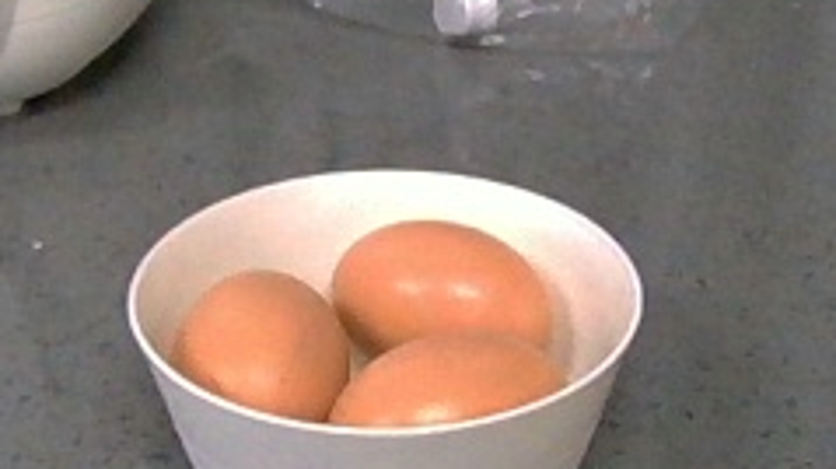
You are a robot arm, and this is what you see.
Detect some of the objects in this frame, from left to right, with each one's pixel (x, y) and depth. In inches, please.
1. brown egg: [264, 341], 12.4 in
2. brown egg: [400, 281], 13.6 in
3. brown egg: [470, 376], 11.7 in

